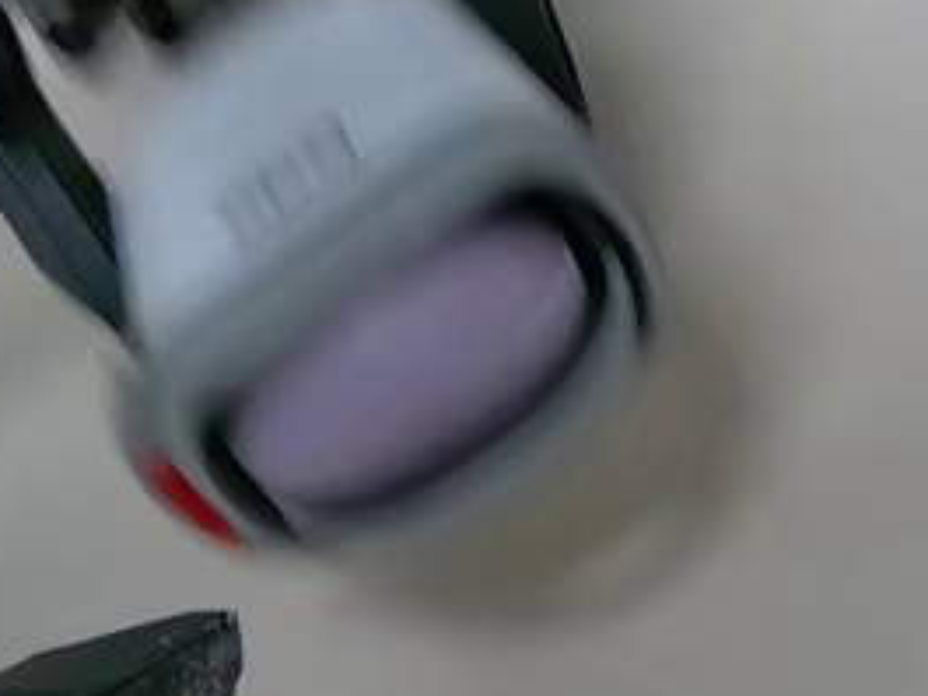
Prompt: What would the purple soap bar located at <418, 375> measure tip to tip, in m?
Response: 0.048 m

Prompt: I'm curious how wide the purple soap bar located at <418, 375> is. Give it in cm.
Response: 2.4 cm

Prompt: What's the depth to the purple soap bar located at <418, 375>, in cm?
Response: 16.9 cm

